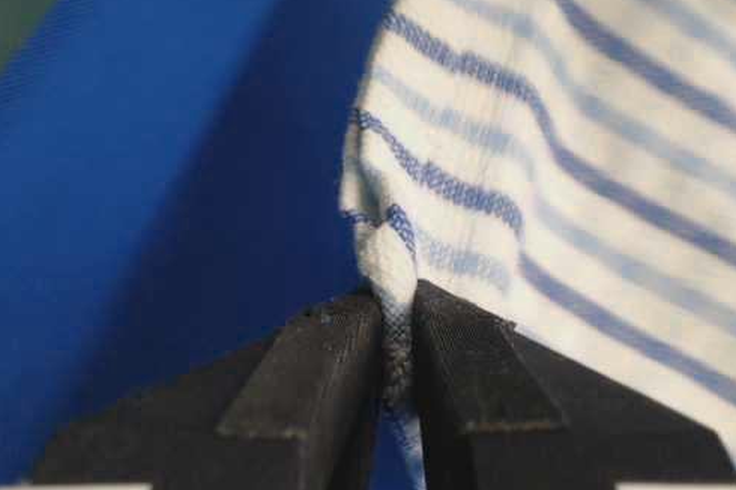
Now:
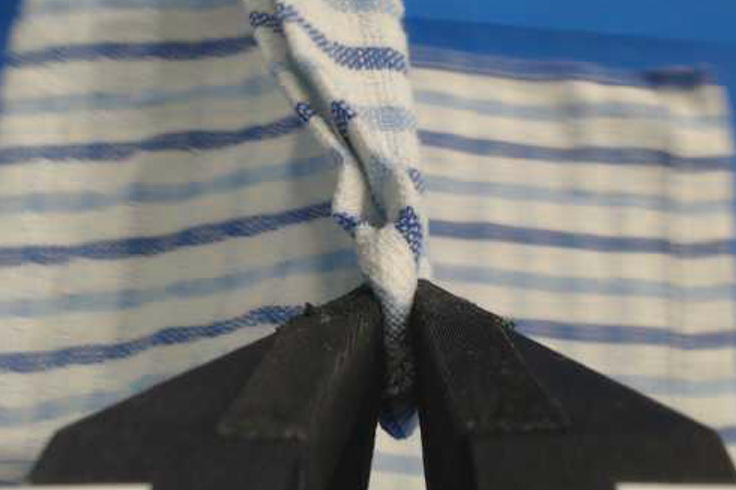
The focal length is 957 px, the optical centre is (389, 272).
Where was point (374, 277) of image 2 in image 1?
moved
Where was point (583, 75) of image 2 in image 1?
out of view
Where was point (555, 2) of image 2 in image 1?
out of view
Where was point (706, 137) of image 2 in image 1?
out of view
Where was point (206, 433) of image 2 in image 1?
on the gripper
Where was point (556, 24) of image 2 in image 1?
out of view
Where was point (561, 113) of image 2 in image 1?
out of view
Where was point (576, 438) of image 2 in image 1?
on the gripper
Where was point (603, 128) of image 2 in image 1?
out of view
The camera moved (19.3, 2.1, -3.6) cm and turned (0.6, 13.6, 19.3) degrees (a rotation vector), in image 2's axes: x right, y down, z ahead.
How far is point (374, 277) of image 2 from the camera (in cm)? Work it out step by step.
Match in image 1: it moved, so can't triangulate
Estimated depth ≈ 13.6 cm
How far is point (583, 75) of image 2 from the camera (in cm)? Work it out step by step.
Match in image 1: out of view, so can't triangulate
Estimated depth ≈ 28.5 cm
